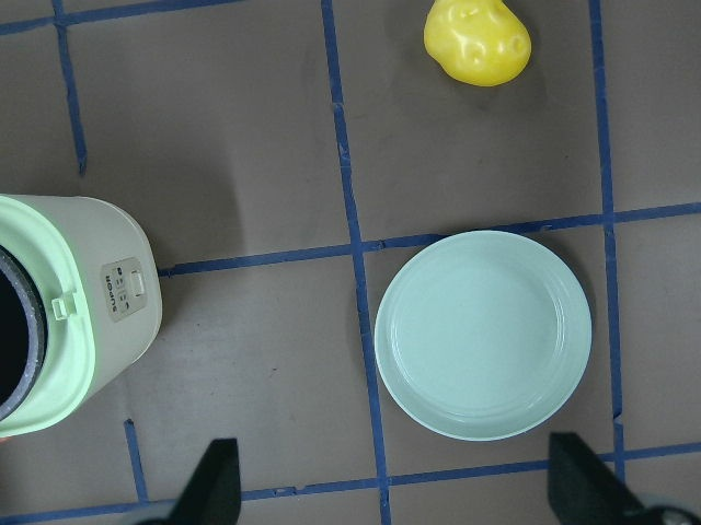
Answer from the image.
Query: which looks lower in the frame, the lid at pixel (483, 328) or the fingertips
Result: the fingertips
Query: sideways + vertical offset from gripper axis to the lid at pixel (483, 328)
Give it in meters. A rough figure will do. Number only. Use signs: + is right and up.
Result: (0.11, -0.04)
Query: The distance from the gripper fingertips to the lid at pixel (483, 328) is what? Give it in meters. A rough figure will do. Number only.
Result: 0.35
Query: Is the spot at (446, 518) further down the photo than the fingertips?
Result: yes
